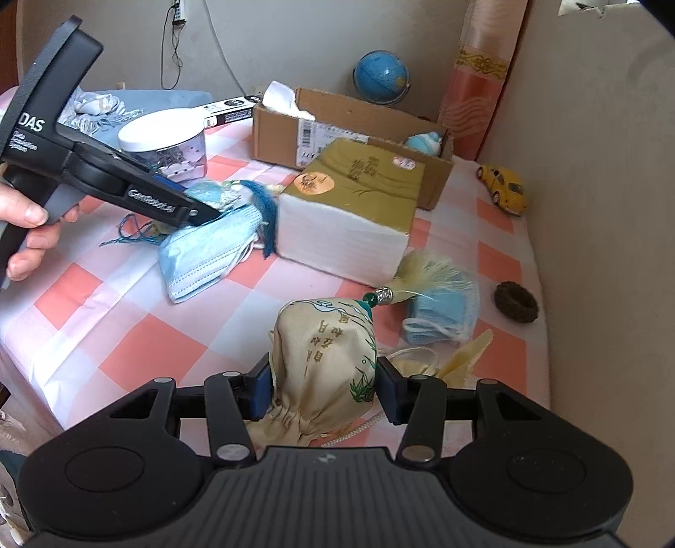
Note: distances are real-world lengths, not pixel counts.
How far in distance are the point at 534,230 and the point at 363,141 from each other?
0.815ft

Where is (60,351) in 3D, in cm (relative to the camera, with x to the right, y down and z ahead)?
(-18.7, 4.4, 15.8)

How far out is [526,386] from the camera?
198 mm

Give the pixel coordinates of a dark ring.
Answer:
[517, 301]

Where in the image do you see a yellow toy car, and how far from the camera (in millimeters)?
(505,186), 366 millimeters

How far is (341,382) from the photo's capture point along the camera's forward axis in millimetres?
117

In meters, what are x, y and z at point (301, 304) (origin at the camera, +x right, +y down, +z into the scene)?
(-0.010, 0.006, 0.124)

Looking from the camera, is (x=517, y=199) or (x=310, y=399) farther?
(x=517, y=199)

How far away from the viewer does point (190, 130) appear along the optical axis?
0.26 meters

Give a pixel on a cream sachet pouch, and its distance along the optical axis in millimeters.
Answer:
[330, 353], 117 millimeters

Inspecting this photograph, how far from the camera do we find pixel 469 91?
2.205ft

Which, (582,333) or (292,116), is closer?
(582,333)

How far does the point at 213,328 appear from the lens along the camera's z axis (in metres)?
0.20

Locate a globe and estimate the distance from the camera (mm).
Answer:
(382, 78), 907 mm

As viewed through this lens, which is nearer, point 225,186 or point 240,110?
point 225,186

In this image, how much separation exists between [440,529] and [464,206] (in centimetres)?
38.2

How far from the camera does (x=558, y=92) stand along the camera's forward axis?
31.4 centimetres

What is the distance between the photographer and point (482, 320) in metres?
0.24

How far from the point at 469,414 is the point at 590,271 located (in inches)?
9.07

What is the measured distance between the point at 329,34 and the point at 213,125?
3.243ft

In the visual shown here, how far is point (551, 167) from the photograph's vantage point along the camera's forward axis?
1.067 ft
